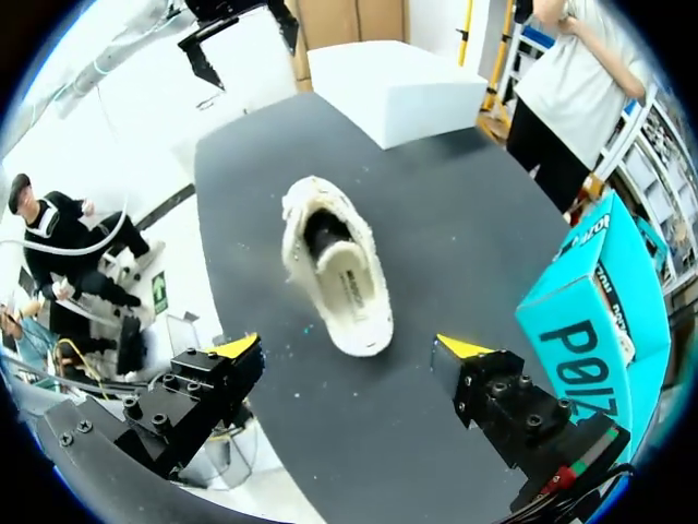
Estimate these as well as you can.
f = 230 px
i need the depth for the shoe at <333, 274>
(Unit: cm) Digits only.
28.3
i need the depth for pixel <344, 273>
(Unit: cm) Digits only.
28.8
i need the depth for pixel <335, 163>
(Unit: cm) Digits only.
40.8
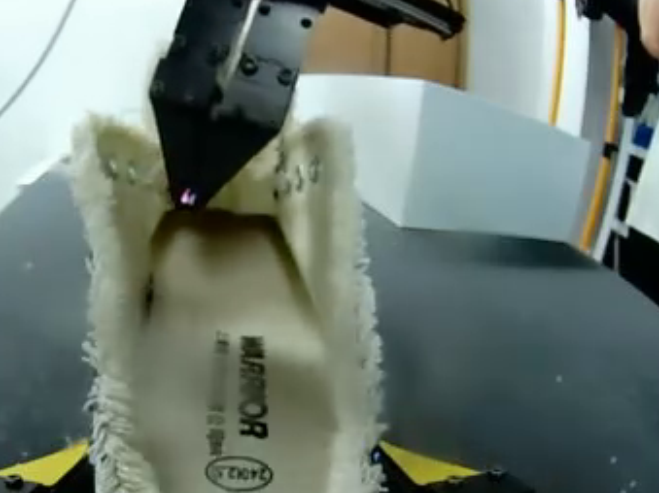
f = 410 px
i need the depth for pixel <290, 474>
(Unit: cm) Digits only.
9.5
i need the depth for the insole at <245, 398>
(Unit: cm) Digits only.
11.8
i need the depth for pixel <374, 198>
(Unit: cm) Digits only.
44.2
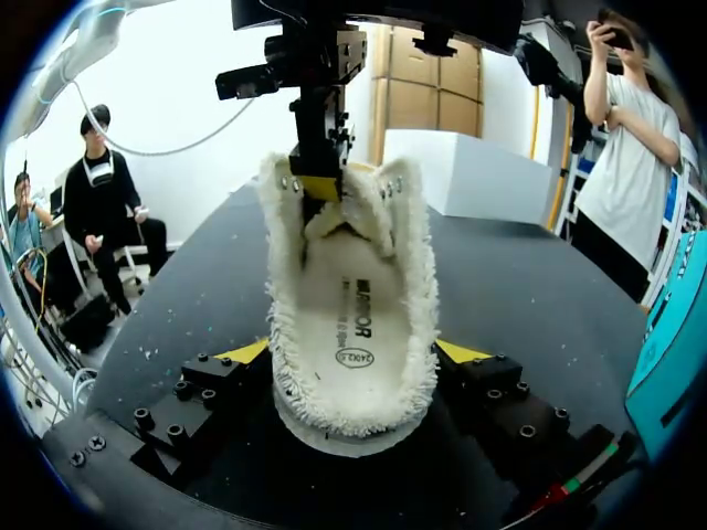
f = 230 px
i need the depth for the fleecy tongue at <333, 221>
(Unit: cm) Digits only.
15.9
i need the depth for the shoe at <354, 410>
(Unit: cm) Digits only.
6.8
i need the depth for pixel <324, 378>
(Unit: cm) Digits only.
9.0
